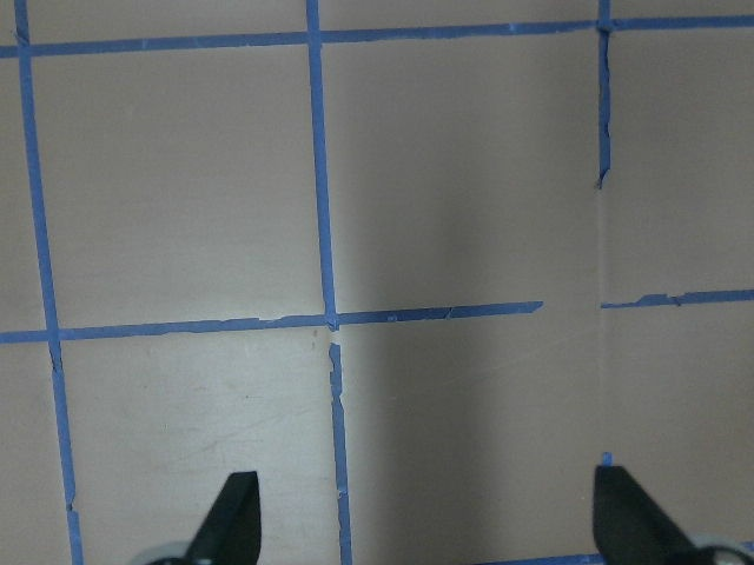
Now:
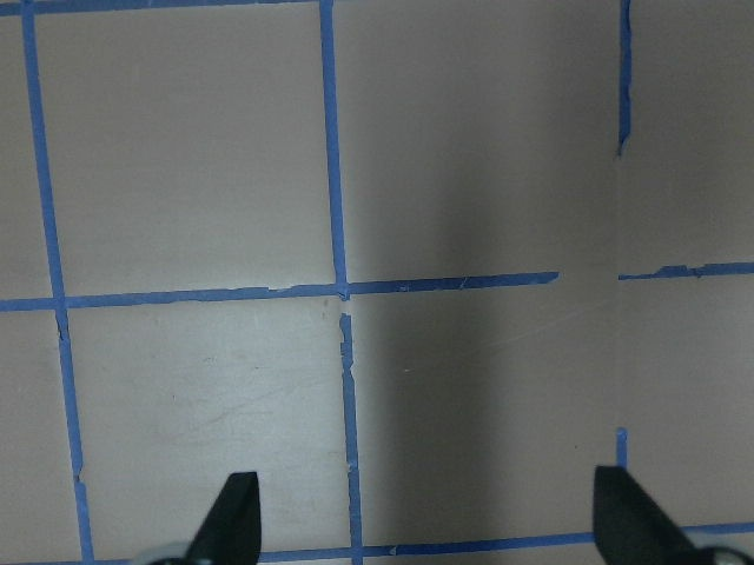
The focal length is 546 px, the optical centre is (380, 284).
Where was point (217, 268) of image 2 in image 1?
[208, 300]
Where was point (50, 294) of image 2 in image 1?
[43, 327]
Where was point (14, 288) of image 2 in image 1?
[9, 321]
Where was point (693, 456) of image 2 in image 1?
[676, 480]
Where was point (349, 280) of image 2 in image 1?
[338, 311]
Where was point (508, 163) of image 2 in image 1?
[492, 196]
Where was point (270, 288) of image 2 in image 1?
[260, 319]
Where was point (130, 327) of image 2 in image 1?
[123, 358]
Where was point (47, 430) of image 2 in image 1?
[41, 460]
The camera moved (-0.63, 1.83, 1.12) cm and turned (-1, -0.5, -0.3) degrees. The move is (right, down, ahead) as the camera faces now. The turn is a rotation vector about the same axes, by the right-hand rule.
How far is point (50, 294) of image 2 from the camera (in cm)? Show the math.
Same point in image 1: (43, 327)
Lens distortion: small
Without the rotation = (43, 327) rotated by (1, 0.5, 0.3) degrees = (50, 315)
Parallax in y = 315 - 294 = 21 px
Pixels from centre = 315 - 284 = 31 px
Depth = (focal length · move down - pixels from centre · move ahead) / parallax = (546 · 1.83 - 31 · 1.12) / 21 = (999.18 - 34.72) / 21 = 964.46 / 21 = 45.9 cm
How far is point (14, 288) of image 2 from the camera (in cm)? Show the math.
Same point in image 1: (9, 321)
Lens distortion: small
Without the rotation = (9, 321) rotated by (1, 0.5, 0.3) degrees = (16, 309)
Parallax in y = 309 - 288 = 21 px
Pixels from centre = 309 - 284 = 25 px
Depth = (focal length · move down - pixels from centre · move ahead) / parallax = (546 · 1.83 - 25 · 1.12) / 21 = (999.18 - 28) / 21 = 971.18 / 21 = 46.2 cm
